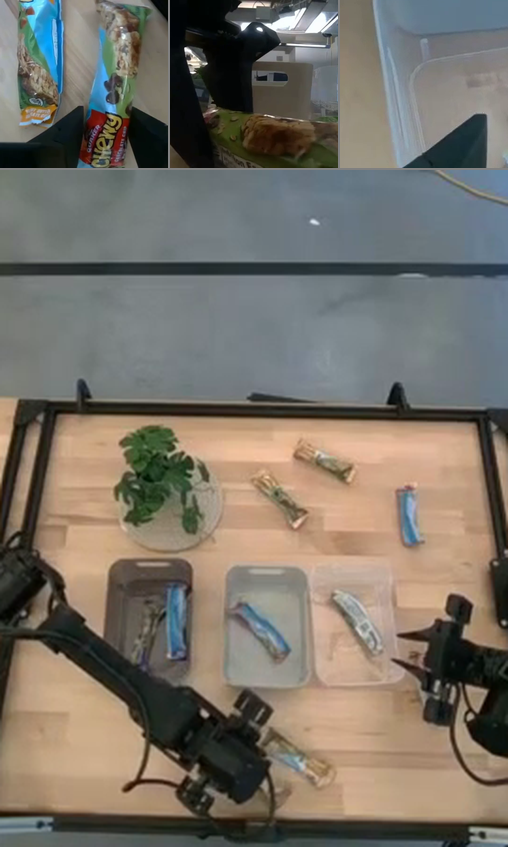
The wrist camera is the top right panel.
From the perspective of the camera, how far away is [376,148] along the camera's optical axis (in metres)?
0.216

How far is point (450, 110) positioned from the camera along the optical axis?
0.226 meters

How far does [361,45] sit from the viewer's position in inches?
10.25

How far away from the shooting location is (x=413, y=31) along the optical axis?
255 mm

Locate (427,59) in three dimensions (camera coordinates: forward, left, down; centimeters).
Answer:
(25.0, -0.4, -1.9)

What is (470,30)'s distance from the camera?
25.8 centimetres

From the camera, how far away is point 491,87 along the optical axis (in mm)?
234

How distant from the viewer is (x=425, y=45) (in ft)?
0.843

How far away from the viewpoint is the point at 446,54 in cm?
25.2

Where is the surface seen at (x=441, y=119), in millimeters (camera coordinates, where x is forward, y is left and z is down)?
(223, -13, 24)

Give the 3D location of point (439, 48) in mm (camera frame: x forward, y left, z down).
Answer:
(255, -13, -28)

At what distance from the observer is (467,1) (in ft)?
0.735

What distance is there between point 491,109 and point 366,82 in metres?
0.090

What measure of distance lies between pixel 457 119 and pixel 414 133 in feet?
0.099
